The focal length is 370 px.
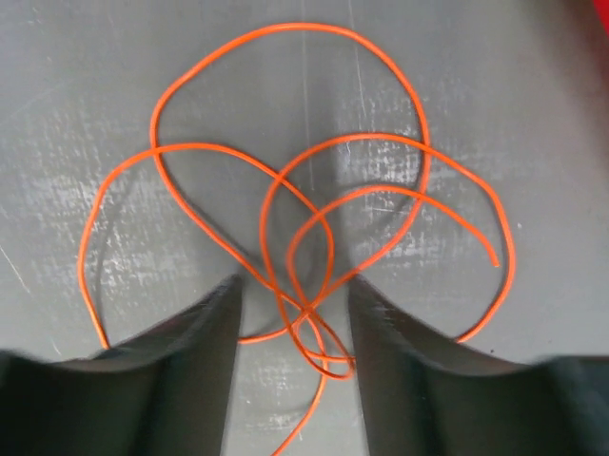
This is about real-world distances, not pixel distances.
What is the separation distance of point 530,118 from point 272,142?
94mm

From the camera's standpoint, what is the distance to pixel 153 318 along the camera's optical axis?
0.158m

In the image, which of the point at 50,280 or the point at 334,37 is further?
the point at 50,280

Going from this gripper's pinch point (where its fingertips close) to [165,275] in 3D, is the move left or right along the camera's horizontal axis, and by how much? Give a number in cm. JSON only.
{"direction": "left", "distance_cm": 5.3}

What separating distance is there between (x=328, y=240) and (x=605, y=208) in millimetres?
111

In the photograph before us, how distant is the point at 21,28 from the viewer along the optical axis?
11.9 centimetres

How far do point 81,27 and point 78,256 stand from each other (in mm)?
83

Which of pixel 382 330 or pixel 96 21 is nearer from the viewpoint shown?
pixel 382 330

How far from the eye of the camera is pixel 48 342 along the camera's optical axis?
0.526 ft

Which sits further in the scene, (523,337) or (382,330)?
(523,337)

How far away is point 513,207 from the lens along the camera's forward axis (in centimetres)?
14.5

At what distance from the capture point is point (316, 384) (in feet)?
0.567

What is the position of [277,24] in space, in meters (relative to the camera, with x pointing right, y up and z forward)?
(-0.009, 0.068, 0.121)

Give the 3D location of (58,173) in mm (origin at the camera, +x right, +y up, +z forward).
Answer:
(-90, 21, 135)

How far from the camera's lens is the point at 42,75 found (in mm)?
124

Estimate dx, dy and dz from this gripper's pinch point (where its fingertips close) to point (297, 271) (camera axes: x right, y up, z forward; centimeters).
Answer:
(0.1, 0.4, 0.3)

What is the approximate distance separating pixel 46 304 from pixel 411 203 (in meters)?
0.155

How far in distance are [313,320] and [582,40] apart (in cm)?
14.2

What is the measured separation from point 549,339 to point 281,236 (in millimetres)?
132

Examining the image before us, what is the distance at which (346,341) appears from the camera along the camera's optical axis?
0.165 meters

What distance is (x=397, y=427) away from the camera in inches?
2.95

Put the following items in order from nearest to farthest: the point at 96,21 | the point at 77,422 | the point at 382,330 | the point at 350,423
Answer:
the point at 77,422, the point at 382,330, the point at 96,21, the point at 350,423

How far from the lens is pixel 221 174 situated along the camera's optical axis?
13.7cm

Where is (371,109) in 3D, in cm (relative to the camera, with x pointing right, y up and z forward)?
(2.4, 4.3, 13.1)

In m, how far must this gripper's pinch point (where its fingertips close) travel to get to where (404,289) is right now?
0.047

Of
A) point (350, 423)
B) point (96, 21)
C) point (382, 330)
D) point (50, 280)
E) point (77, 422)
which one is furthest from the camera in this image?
point (350, 423)

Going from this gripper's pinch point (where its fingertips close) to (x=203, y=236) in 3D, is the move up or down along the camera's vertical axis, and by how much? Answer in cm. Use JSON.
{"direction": "up", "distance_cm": 1.8}
